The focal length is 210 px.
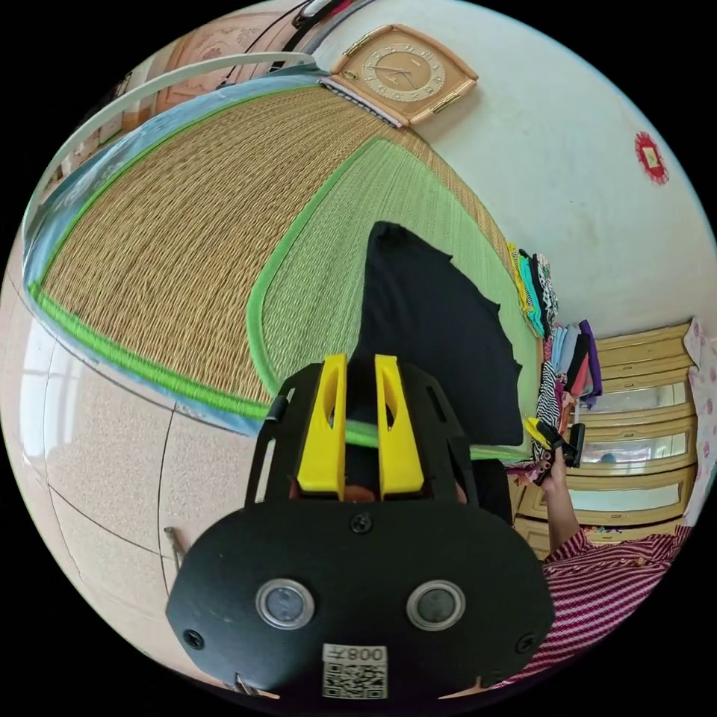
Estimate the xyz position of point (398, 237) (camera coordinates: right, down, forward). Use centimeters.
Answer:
(6.8, -23.8, 34.0)

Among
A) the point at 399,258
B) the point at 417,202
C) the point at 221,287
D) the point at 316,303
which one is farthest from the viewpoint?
the point at 417,202

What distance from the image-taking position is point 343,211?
298mm

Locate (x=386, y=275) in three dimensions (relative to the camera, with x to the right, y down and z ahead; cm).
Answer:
(4.0, -14.4, 31.4)

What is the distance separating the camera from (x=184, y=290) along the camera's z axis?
16.6 cm

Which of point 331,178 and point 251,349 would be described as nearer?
point 251,349

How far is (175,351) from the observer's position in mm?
158

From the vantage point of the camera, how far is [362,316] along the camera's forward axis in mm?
293

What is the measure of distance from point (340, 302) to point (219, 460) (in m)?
0.799

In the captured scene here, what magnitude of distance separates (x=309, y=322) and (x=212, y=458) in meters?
0.776

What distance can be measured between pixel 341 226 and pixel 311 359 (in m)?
0.222

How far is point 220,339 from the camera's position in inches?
7.37

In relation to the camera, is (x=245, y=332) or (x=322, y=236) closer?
(x=245, y=332)

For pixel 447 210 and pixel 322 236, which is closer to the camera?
pixel 322 236

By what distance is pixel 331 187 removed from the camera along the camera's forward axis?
0.948 ft

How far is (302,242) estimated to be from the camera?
9.86 inches

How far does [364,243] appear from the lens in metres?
0.318

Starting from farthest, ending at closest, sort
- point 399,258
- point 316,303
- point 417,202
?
point 417,202 → point 399,258 → point 316,303

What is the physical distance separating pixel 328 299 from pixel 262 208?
16.4cm

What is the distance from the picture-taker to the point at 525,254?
0.862 metres

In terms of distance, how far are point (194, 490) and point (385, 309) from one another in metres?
0.945

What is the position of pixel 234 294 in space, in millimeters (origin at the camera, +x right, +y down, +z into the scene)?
(-140, -80, 200)

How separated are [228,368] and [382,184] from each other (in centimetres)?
48.7
